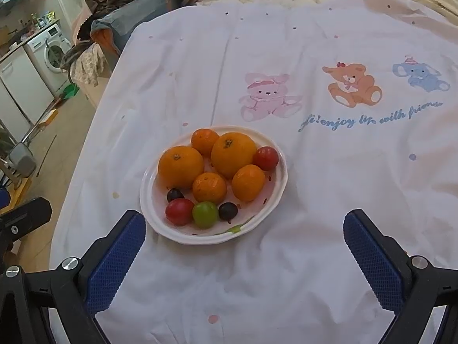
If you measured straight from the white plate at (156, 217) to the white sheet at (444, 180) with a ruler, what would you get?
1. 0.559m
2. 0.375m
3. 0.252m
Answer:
2. 0.375m
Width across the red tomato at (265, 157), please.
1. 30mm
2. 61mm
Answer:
1. 30mm
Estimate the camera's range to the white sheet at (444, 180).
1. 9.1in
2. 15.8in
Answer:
1. 9.1in
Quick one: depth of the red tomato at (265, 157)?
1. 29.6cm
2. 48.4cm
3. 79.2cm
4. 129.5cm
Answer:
1. 29.6cm
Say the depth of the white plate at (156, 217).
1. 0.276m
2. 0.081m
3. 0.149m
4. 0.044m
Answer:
1. 0.276m
